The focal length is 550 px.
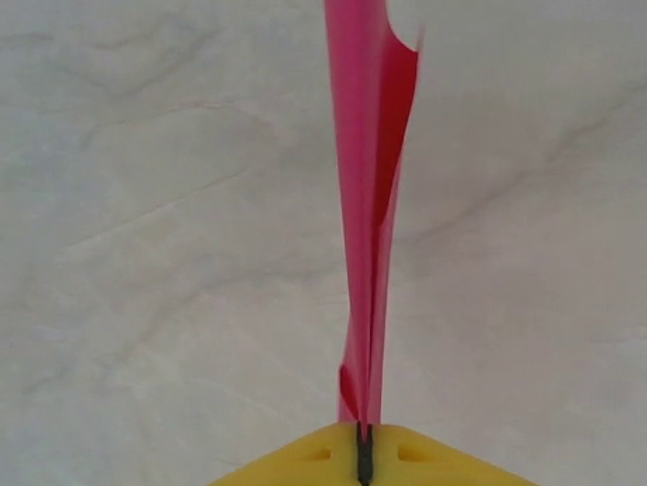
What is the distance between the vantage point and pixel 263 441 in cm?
23.7

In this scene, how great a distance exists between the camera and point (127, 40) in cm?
27.9

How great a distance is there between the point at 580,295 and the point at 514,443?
61 millimetres

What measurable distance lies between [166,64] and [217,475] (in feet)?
0.627

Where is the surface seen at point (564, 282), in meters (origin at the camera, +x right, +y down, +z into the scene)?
(0.090, 0.015, 0.201)

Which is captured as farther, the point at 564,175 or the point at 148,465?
the point at 148,465

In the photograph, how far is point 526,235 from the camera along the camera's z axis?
0.207 m

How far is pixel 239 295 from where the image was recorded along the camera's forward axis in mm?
246

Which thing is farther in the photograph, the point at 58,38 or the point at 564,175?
the point at 58,38

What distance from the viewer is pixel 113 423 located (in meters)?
0.263

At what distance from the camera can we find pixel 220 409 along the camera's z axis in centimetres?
24.5

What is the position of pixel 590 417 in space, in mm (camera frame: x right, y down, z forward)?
(97, 64, 194)

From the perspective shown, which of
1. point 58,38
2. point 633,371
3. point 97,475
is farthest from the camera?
point 58,38

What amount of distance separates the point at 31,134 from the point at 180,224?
0.340 feet

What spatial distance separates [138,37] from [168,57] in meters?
0.021

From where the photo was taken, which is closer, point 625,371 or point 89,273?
point 625,371

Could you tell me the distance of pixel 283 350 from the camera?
23.7 cm

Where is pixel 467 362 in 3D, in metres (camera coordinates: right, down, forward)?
(0.056, 0.046, 0.210)

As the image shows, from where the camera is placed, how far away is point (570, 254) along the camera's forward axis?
0.201m

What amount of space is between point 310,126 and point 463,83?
0.220 ft

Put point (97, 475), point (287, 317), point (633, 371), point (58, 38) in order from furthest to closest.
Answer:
point (58, 38)
point (97, 475)
point (287, 317)
point (633, 371)

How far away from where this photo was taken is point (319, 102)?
239 millimetres

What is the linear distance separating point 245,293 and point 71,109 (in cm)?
13.6
